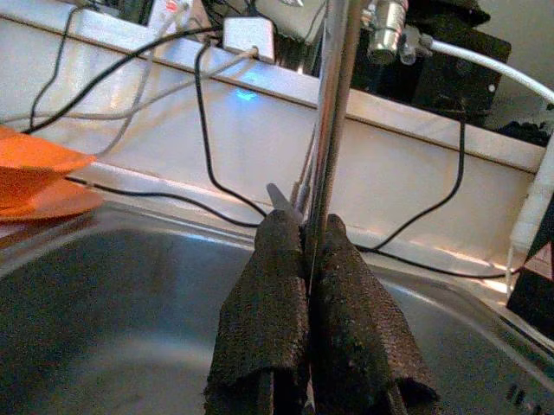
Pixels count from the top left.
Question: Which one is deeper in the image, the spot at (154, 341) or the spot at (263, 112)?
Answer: The spot at (263, 112).

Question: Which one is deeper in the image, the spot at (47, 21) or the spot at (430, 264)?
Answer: The spot at (430, 264).

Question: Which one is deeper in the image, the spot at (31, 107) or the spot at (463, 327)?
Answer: The spot at (31, 107).

